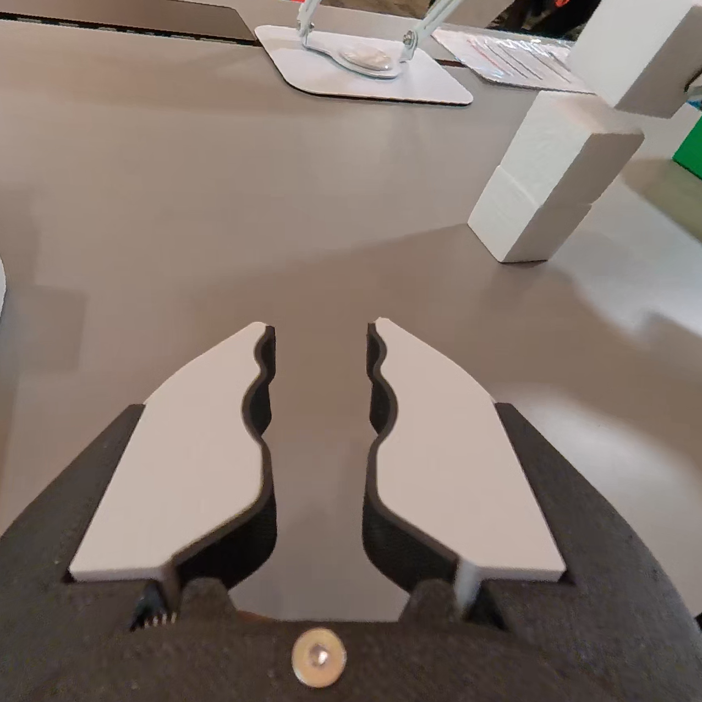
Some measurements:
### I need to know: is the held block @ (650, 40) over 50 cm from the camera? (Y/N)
N

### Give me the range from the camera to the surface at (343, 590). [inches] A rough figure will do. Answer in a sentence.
The depth of the surface at (343, 590) is 6 in.

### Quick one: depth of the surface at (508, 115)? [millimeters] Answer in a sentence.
In this image, the depth of the surface at (508, 115) is roughly 527 mm.

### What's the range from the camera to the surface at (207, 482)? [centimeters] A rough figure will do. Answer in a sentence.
Seen from the camera, the surface at (207, 482) lies at a depth of 7 cm.

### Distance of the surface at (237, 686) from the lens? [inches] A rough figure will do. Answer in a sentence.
The depth of the surface at (237, 686) is 2 in.

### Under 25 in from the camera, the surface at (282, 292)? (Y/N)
Y

